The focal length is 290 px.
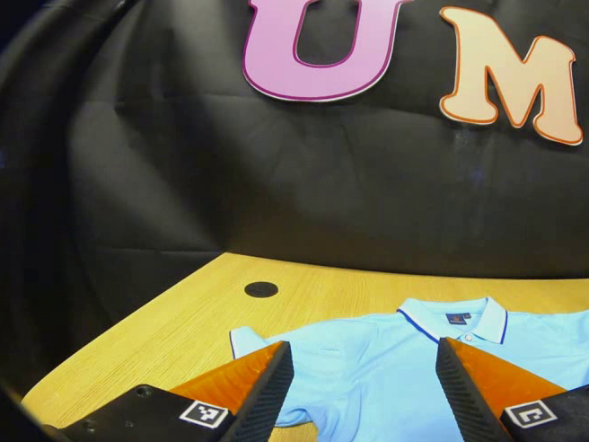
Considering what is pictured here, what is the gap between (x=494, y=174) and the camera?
405 millimetres

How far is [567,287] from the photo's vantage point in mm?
352

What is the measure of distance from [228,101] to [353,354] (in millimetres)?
506

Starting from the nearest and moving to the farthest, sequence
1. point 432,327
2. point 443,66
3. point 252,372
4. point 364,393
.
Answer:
point 252,372 < point 364,393 < point 432,327 < point 443,66

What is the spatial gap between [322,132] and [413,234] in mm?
261

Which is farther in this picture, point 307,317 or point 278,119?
point 278,119

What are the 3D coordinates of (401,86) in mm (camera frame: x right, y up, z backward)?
(166, 260, -410)

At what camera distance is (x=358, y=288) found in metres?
0.46

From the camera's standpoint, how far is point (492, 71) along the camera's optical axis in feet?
1.14

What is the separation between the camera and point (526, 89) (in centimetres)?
33.5

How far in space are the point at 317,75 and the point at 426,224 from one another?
35.7 centimetres

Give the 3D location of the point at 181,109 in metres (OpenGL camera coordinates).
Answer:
(-0.242, 0.249, -0.514)

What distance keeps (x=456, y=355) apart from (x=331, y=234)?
41.1 cm

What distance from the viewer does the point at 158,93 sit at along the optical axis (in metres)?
0.52

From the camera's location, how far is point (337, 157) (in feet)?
1.56

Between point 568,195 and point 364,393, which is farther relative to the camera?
point 568,195

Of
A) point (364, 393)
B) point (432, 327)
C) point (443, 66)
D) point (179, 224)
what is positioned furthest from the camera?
point (179, 224)

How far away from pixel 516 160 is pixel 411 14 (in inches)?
14.30

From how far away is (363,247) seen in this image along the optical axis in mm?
511

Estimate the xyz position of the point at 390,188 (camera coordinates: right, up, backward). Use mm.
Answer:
(161, 64, -466)

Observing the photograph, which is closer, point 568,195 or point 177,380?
point 177,380

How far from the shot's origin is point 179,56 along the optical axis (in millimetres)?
481

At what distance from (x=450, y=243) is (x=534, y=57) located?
452 mm
